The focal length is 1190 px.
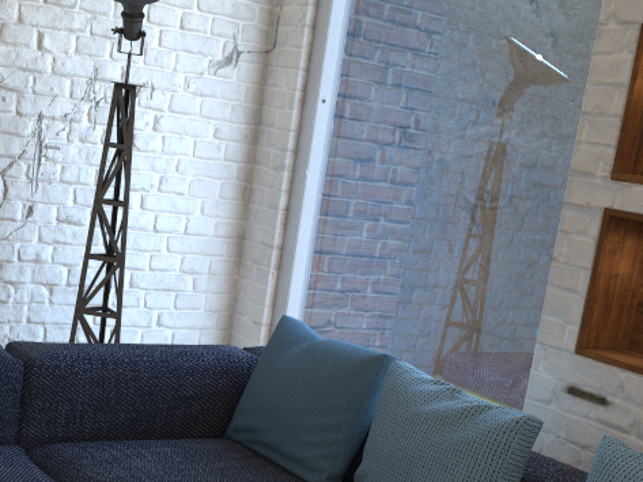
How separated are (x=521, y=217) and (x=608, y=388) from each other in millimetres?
809

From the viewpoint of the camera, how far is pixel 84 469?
302 centimetres

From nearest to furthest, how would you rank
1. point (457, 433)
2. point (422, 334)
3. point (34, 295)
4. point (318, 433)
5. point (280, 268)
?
point (457, 433), point (318, 433), point (422, 334), point (34, 295), point (280, 268)

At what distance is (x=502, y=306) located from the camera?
363 centimetres

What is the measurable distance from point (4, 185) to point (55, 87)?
38cm

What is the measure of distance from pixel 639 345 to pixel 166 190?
204 centimetres

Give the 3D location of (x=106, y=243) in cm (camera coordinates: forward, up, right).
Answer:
(404, -1, -73)

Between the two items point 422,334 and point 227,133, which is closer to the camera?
point 422,334

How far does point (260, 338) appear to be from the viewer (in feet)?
14.9

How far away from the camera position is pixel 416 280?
3965 mm

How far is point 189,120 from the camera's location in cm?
449

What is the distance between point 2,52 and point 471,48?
61.3 inches

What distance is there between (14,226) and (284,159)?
1.03 metres

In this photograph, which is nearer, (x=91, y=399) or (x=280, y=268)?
(x=91, y=399)

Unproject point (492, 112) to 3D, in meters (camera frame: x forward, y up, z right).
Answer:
(3.74, 0.39, 0.52)

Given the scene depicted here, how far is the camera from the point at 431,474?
2785 millimetres

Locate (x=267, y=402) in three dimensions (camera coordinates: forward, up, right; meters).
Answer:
(3.33, -0.46, -0.15)

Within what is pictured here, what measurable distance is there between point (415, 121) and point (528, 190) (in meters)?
0.60

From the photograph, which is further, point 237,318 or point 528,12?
point 237,318

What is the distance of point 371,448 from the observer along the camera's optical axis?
300cm

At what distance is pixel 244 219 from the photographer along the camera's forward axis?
185 inches

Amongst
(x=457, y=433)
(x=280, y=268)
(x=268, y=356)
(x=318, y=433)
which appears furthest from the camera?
(x=280, y=268)

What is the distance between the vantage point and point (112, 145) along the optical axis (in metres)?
3.93
